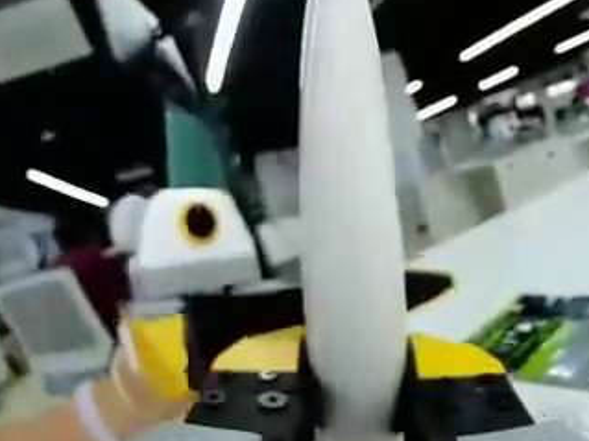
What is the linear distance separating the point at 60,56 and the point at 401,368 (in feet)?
11.644

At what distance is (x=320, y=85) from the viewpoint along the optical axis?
0.081m

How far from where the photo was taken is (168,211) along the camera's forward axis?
23.8 centimetres

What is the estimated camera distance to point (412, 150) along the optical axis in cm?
454.2

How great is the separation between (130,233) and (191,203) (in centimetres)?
4.7

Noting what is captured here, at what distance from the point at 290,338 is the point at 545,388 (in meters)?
0.193

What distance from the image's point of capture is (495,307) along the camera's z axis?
1.137 feet

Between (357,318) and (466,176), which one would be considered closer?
(357,318)

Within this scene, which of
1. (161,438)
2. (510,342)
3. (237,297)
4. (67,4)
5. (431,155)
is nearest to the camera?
(161,438)

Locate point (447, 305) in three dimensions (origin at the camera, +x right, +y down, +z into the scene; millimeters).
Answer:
(166, 99, 407)

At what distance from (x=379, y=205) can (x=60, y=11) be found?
3.095 meters

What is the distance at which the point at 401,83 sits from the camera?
474.9 cm

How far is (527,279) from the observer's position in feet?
1.235

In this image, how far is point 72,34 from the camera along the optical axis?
2479mm

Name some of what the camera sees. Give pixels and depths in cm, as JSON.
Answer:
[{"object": "tube", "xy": [353, 259], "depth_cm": 8.2}, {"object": "packet", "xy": [569, 334], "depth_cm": 23.2}]

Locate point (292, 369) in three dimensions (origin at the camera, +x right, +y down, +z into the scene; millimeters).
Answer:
(-1, 36, 90)

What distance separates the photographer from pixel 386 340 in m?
0.085

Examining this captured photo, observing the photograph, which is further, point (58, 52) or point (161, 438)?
point (58, 52)
